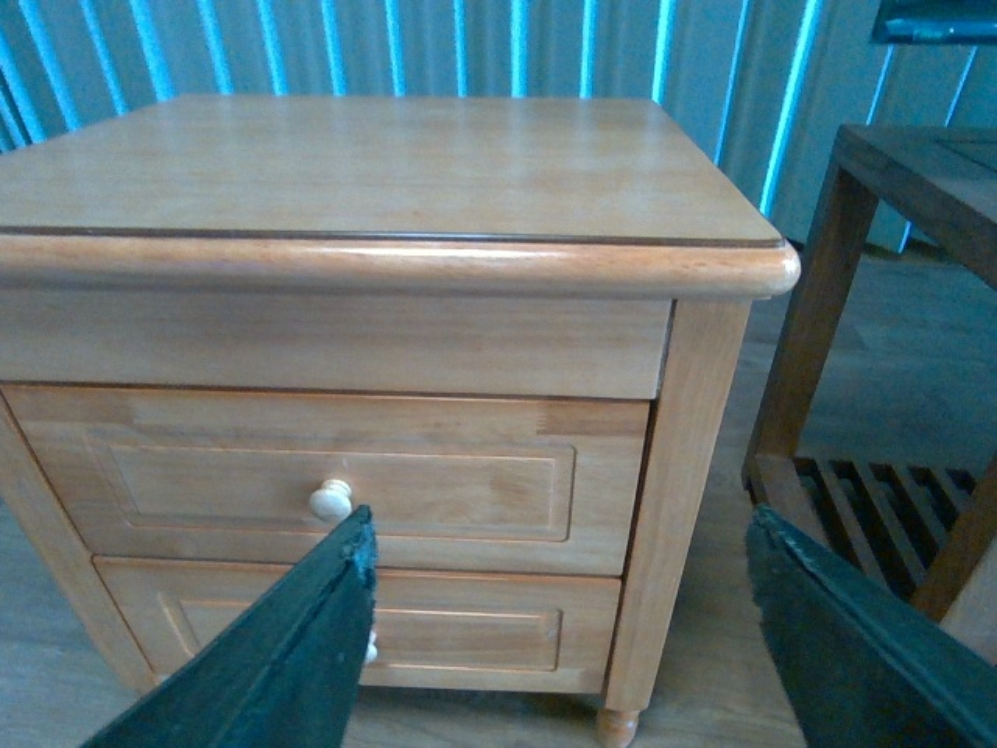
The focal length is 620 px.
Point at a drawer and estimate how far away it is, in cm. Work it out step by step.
Pixel: (164, 474)
Endpoints: (44, 469), (634, 489)
Size in the image = √((634 - 44)² + (489 - 469)²) = 590 px
Actual size ≈ 37.0 cm
Distance from the camera = focal length × actual size / size in the image = 620 × 37.0 / 590 = 38.9 cm
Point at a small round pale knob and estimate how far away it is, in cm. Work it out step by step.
Pixel: (331, 502)
Endpoints: (309, 501), (351, 501)
Size in the image = 351 - 309 = 42 px
Actual size ≈ 2.5 cm
Distance from the camera = focal length × actual size / size in the image = 620 × 2.5 / 42 = 36.9 cm
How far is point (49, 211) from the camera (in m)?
0.314
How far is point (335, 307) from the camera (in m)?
0.311
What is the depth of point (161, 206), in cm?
32.3
